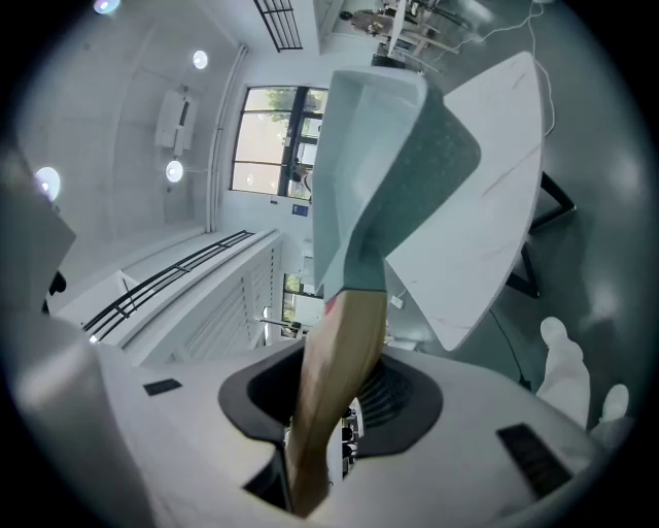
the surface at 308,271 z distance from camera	494.3 centimeters
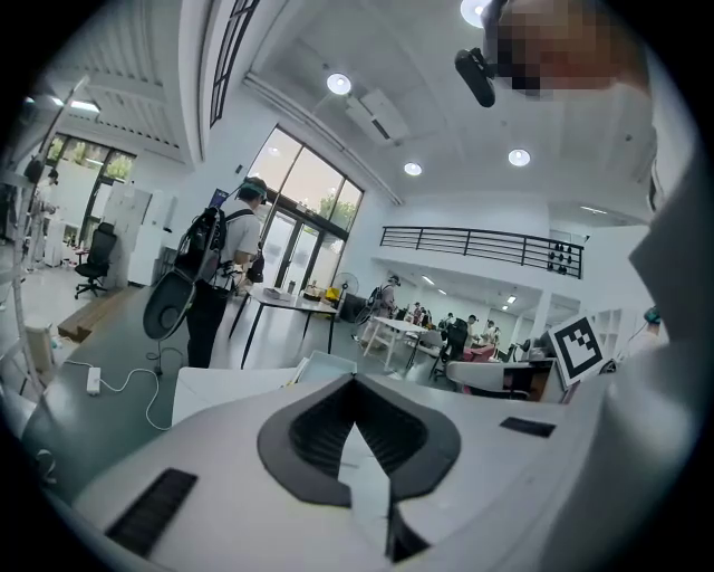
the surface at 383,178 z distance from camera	512.1 centimeters
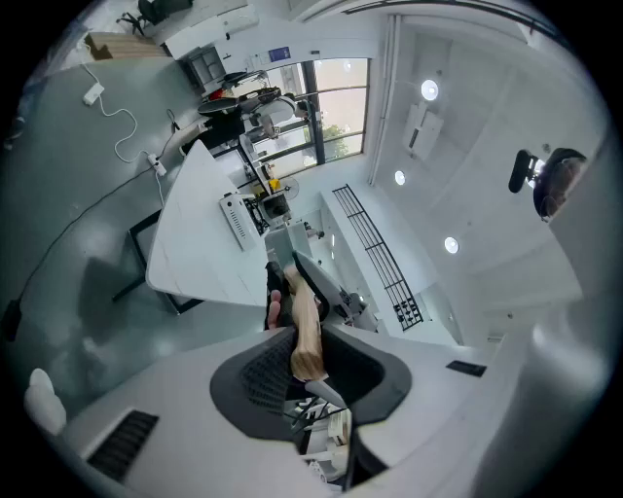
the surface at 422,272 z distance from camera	444.4 centimeters
